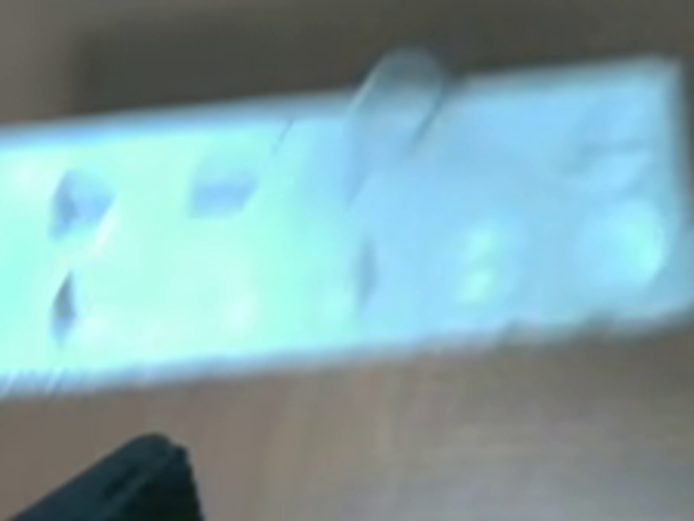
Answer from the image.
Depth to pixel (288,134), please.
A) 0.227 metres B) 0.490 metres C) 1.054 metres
A) 0.227 metres
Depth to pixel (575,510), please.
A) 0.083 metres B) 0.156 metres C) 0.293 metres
C) 0.293 metres
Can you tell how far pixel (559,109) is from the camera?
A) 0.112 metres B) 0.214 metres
B) 0.214 metres
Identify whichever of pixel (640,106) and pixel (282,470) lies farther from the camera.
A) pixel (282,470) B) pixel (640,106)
A) pixel (282,470)
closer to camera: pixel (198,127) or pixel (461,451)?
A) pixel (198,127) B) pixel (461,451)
A) pixel (198,127)
